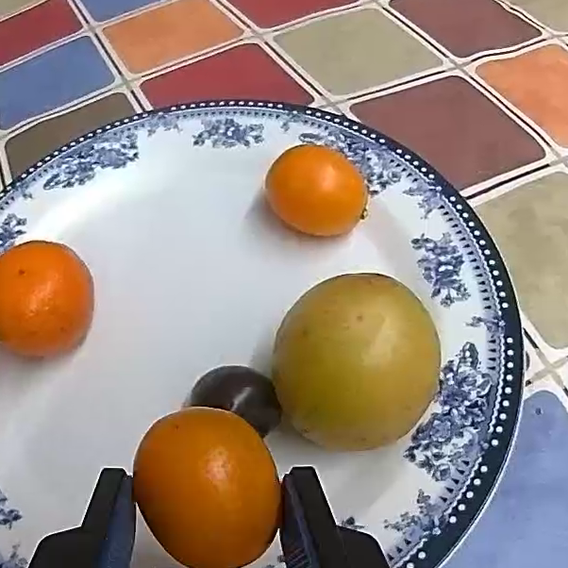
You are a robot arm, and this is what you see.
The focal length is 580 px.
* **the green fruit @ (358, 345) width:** 4.4 cm
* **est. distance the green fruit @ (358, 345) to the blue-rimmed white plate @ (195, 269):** 8.7 cm
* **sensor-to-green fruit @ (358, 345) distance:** 14.0 cm
